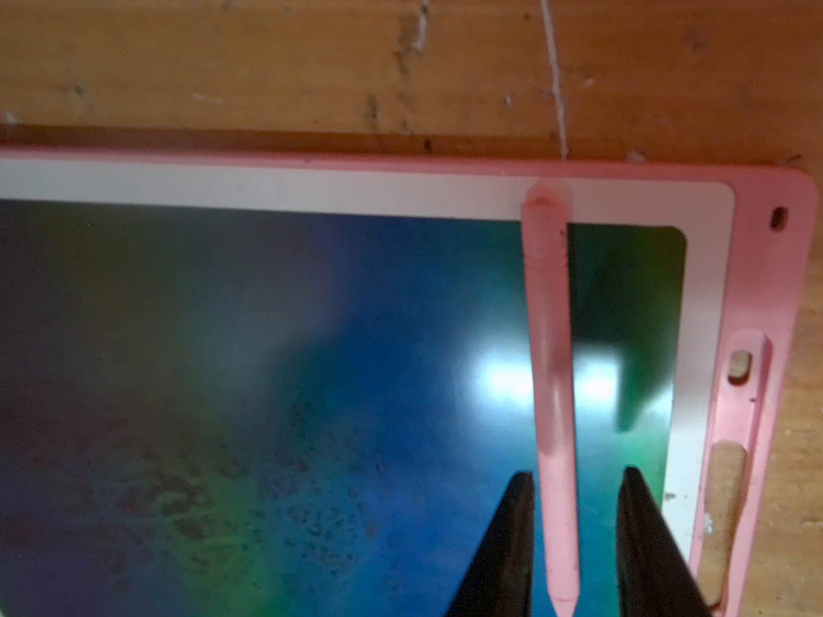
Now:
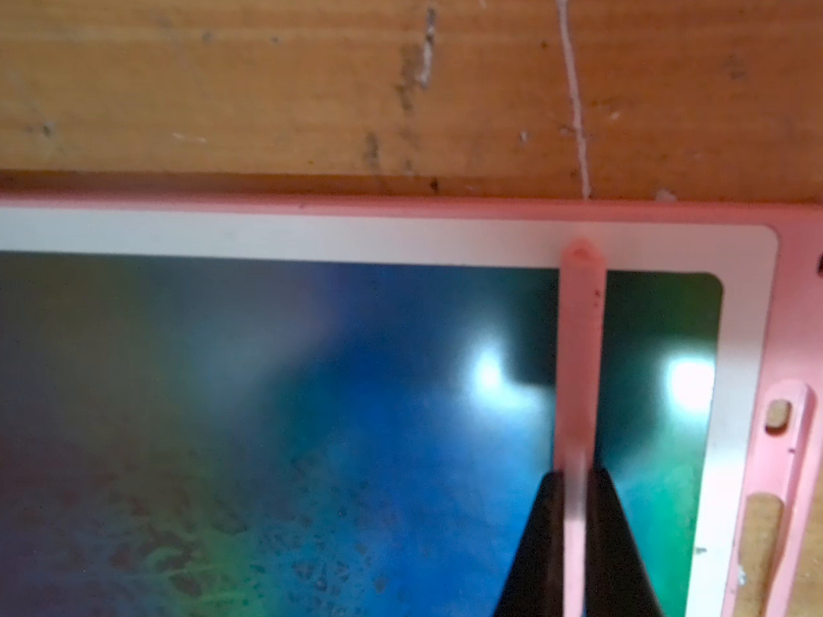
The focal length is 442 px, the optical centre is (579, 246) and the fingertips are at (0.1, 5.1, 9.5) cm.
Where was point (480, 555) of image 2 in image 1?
[464, 501]
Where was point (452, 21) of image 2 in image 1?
out of view
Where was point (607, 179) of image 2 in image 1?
[583, 141]
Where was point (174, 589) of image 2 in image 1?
[178, 533]
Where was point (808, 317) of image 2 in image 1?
[763, 269]
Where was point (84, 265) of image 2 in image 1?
[110, 212]
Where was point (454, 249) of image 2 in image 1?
[442, 202]
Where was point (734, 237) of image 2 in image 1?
[694, 193]
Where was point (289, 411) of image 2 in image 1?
[290, 358]
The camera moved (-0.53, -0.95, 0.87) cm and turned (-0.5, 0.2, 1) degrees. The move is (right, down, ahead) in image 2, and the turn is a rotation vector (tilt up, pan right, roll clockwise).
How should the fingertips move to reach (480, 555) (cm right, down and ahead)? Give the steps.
Match in image 1: (464, 501)
Lens distortion: small
Without the rotation = (464, 501) rotated by (0.5, -0.2, -1) degrees = (467, 498)
Parallax in y = 498 - 555 = -57 px
Pixels from centre = 498 - 246 = 252 px
Depth = (focal length * move down - pixels from centre * move ahead) / parallax = (442 * (-0.95) - 252 * 0.87) / (-57) = (-419.9 - 219.24) / (-57) = -639.14 / (-57) = 11.2 cm
Right of the camera: about -2.5 cm
Down from the camera: about 7.3 cm
Offset = (right, down, depth) - fingertips = (-2.5, 7.3, 11.2) - (0.1, 5.1, 9.5) = (-2.6, 2.2, 1.7) cm
Is that point where the fingertips would close? no
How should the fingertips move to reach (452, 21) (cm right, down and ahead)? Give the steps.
Match in image 1: out of view, so can't triangulate
Depth: about 7.6 cm
Right of the camera: about -2.2 cm
Down from the camera: about -3.6 cm
Offset = (right, down, depth) - fingertips = (-2.2, -3.6, 7.6) - (0.1, 5.1, 9.5) = (-2.3, -8.7, -1.9) cm
Is that point where the fingertips would close? no
